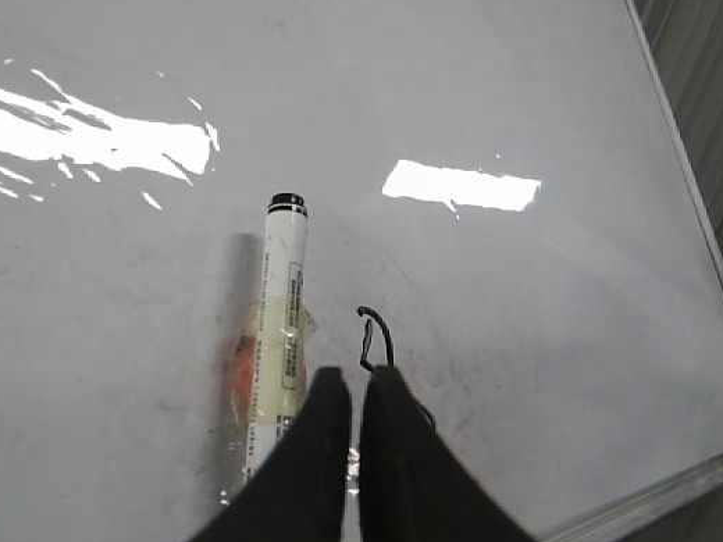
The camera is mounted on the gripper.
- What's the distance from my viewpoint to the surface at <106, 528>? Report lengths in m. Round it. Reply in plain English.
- The surface at <106, 528> has a depth from the camera of 0.19 m.
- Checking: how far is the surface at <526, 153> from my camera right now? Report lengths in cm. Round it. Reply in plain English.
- The surface at <526, 153> is at a depth of 44 cm.
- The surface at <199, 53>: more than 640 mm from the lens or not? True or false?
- False
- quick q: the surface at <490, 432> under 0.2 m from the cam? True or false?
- False
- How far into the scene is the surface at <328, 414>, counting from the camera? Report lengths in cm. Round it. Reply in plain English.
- In this image, the depth of the surface at <328, 414> is roughly 10 cm.
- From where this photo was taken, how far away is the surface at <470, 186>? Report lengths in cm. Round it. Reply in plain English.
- The surface at <470, 186> appears at a camera distance of 39 cm.
